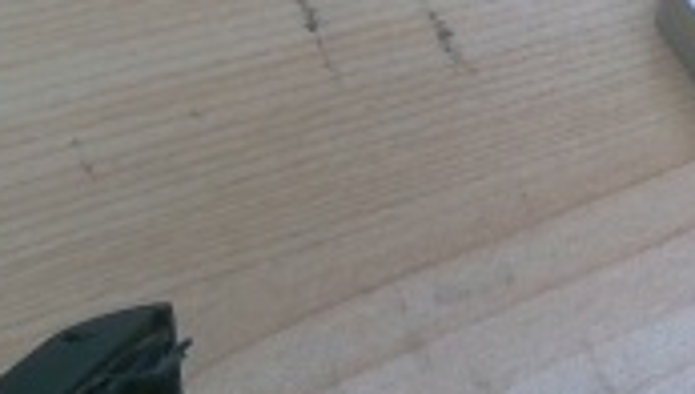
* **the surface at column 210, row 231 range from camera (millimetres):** 138
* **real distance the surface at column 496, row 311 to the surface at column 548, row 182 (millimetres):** 25
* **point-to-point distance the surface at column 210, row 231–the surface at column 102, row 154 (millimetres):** 23
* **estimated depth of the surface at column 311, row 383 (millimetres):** 123
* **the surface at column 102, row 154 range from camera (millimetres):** 147
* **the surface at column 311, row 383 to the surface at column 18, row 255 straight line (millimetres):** 49
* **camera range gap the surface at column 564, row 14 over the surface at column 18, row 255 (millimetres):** 23
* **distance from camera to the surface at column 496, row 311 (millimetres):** 127
